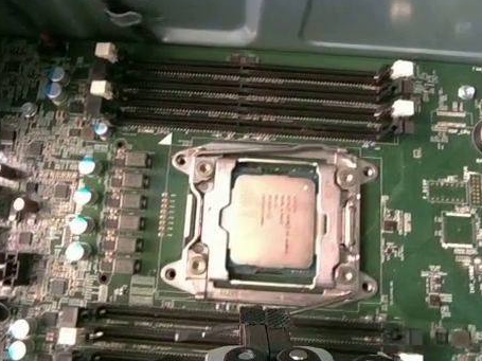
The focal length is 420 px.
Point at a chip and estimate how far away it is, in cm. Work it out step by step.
Pixel: (268, 216)
Endpoints: (221, 221), (315, 221)
Size in pixels = 315 - 221 = 94 px
Actual size: about 4.4 cm
Distance from the camera = focal length * actual size / size in pixels = 420 * 4.4 / 94 = 19.7 cm
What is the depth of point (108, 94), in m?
0.202
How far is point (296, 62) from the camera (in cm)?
22.3
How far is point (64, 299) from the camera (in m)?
0.198
